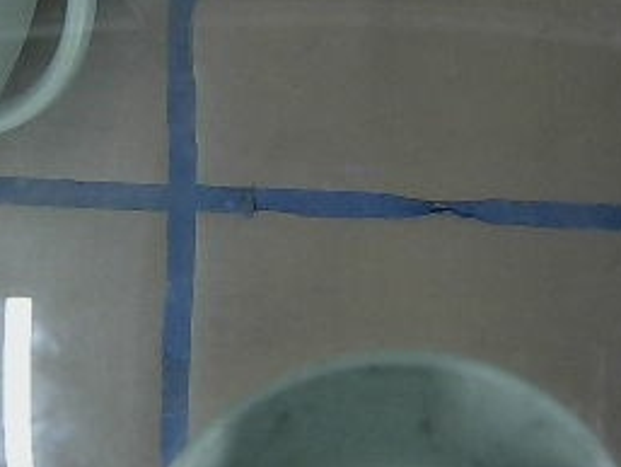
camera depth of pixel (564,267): 16.0 inches
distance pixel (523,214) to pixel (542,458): 10.1 inches
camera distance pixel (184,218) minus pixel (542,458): 9.8 inches
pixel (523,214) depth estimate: 15.8 inches
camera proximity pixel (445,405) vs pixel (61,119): Pixel (445,405)
